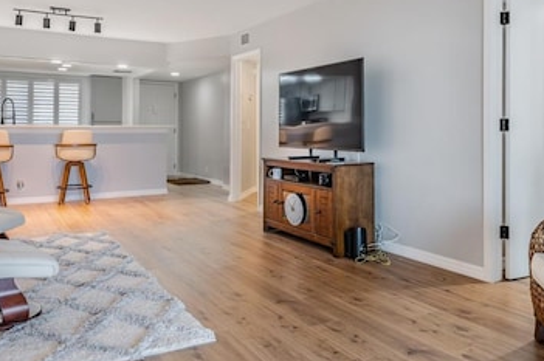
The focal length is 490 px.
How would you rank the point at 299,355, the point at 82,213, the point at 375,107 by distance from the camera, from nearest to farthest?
the point at 299,355
the point at 375,107
the point at 82,213

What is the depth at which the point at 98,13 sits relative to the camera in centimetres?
555

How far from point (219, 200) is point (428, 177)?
151 inches

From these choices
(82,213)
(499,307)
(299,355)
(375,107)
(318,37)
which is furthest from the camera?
(82,213)

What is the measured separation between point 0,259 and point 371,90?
118 inches

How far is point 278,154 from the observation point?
18.5 feet

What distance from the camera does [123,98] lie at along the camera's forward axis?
9.43 meters

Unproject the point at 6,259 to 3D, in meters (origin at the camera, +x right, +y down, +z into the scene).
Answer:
(-1.22, 0.36, 2.36)

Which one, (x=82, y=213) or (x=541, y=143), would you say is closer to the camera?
(x=541, y=143)

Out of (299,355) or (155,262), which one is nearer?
(299,355)

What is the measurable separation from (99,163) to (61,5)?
2.55m

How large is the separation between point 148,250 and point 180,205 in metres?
2.43

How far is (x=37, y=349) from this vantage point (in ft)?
7.51

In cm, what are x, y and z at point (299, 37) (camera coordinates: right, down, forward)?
(30, -154, 511)

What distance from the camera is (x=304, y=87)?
453cm

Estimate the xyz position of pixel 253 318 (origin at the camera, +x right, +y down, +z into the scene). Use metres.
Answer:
(-0.09, 0.72, 2.67)

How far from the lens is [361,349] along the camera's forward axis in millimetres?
2278

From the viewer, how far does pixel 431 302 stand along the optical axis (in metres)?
2.87

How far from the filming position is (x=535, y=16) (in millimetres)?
3197

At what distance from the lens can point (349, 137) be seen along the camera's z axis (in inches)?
157

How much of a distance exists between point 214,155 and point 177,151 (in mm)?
1803

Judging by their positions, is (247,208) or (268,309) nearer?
(268,309)

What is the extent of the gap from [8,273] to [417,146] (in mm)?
2792
